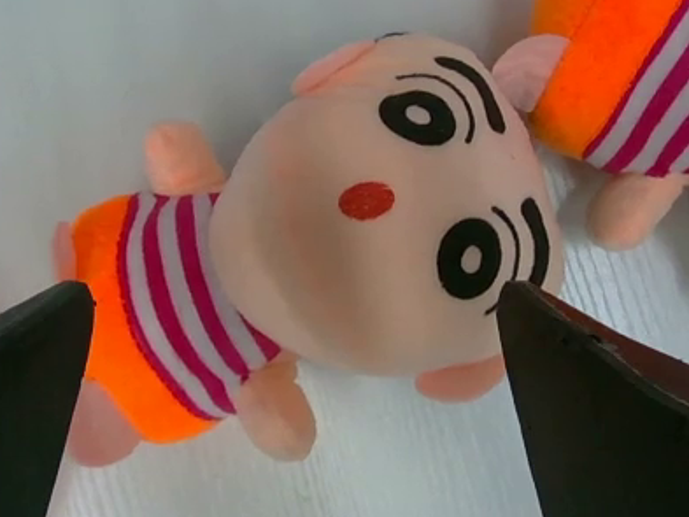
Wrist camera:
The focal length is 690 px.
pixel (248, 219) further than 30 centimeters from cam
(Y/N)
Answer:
N
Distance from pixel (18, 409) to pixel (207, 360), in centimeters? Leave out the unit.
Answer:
10.4
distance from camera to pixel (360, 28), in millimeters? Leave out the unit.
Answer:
271
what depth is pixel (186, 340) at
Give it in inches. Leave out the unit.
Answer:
8.3
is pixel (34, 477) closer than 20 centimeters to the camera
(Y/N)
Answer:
Y
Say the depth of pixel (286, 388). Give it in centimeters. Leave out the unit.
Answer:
22.2
